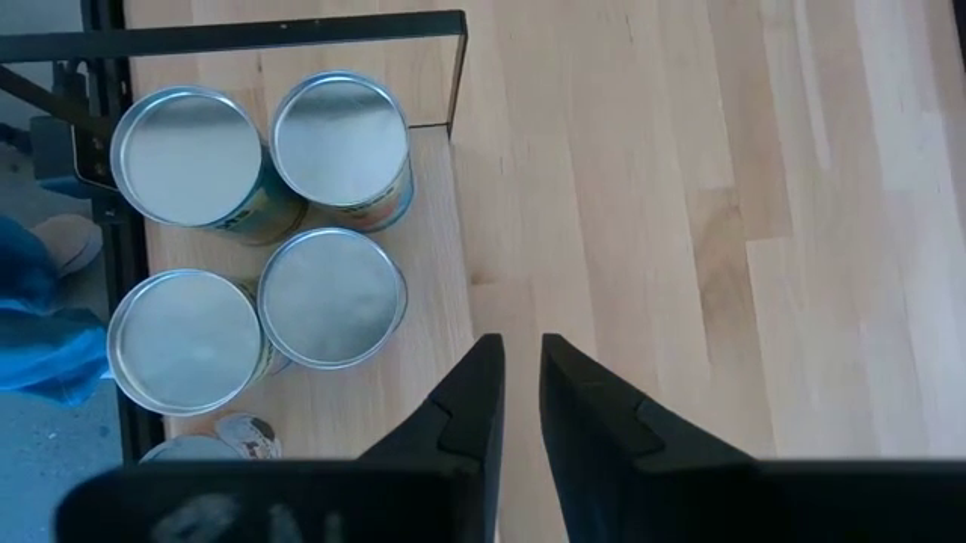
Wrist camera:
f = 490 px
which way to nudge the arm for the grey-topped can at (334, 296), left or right Left
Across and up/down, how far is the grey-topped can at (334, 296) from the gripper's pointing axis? Left by 84 millimeters; down by 40 millimeters
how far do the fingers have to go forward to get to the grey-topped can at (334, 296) Roughly 125 millimeters
